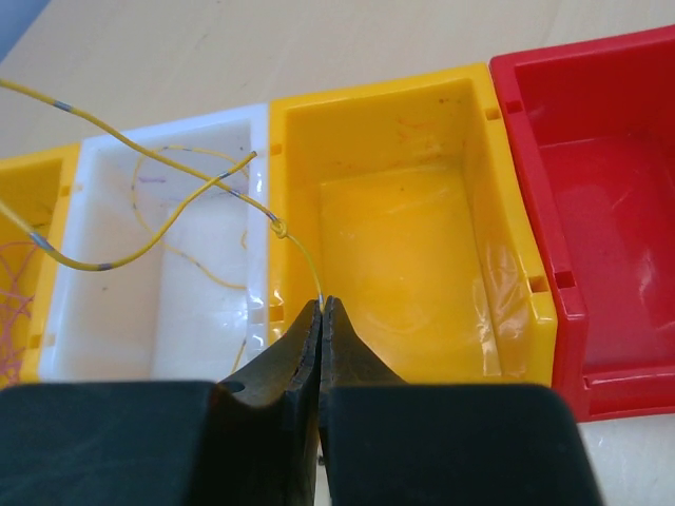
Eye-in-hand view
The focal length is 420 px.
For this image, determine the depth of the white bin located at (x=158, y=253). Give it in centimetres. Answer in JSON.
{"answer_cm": 29.9}
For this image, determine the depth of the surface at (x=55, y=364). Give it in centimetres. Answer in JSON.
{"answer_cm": 20.2}
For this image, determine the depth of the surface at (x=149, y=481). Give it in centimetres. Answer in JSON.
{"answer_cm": 3.0}
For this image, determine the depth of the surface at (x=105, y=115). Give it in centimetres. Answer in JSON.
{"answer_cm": 37.0}
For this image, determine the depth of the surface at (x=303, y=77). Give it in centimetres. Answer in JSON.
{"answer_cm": 34.3}
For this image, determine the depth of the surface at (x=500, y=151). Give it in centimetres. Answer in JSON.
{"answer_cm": 20.0}
